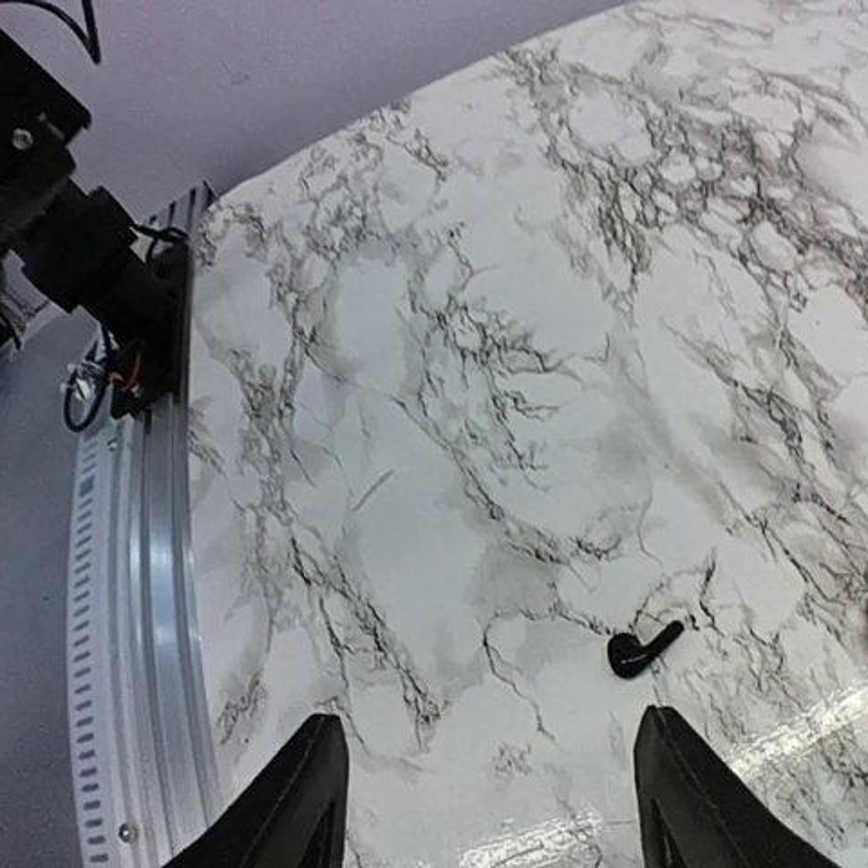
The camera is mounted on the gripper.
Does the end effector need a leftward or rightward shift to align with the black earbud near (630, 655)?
right
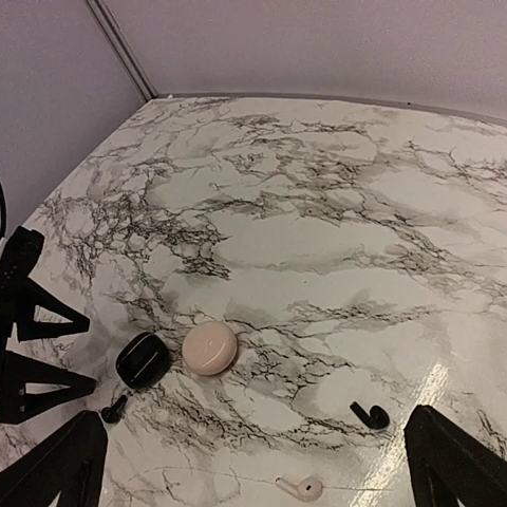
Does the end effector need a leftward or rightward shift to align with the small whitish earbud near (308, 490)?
right
